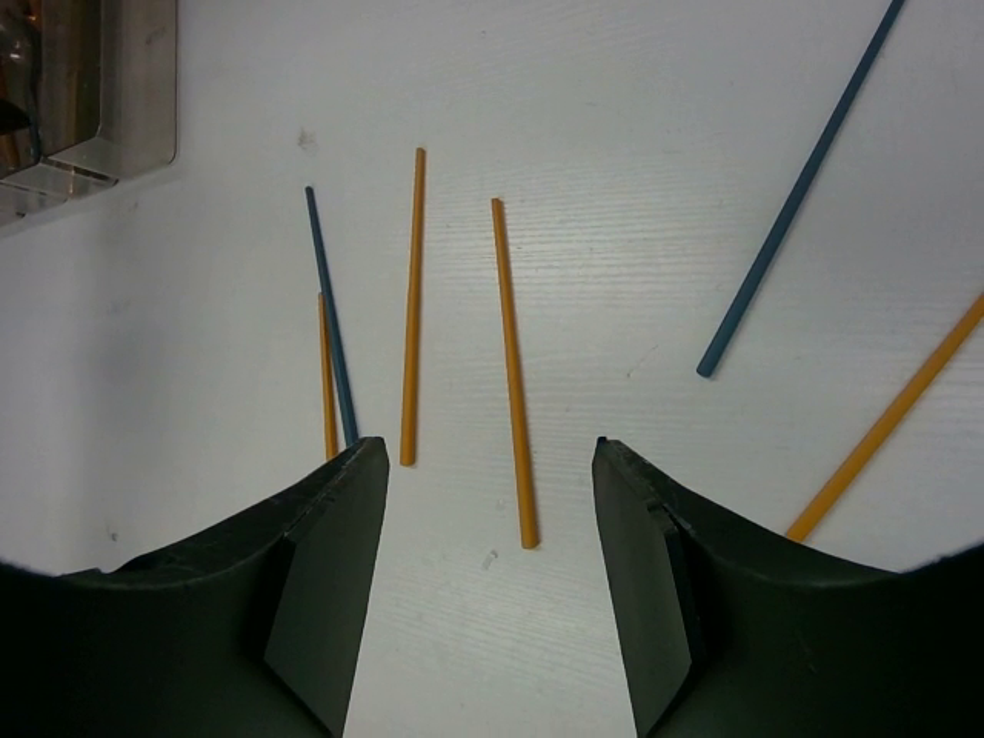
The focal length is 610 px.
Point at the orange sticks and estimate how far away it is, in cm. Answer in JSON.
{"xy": [511, 371], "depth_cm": 32.0}
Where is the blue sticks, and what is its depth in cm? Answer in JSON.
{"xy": [331, 315], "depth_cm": 38.4}
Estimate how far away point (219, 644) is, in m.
0.061
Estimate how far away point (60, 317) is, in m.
0.545
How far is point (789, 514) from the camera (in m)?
0.257
